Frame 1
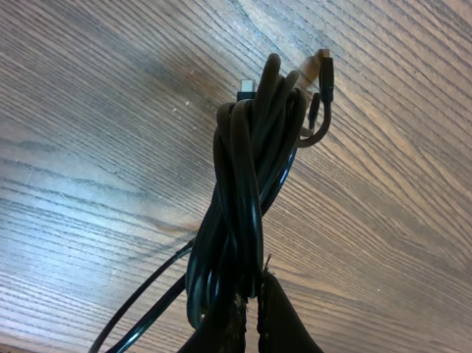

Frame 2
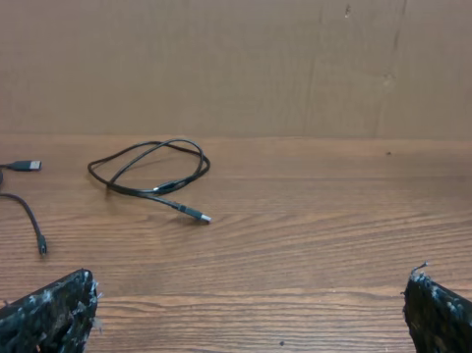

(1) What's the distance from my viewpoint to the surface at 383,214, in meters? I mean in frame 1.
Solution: 0.306 m
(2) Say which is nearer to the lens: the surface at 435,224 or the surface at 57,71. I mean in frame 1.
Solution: The surface at 57,71
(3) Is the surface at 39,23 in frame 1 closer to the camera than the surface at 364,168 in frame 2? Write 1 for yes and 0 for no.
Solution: 1
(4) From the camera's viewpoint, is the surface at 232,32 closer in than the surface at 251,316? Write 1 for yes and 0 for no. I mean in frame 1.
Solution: 1
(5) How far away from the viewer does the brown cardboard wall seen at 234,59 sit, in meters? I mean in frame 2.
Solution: 0.559 m
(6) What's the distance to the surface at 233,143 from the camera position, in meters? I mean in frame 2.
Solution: 0.594 m
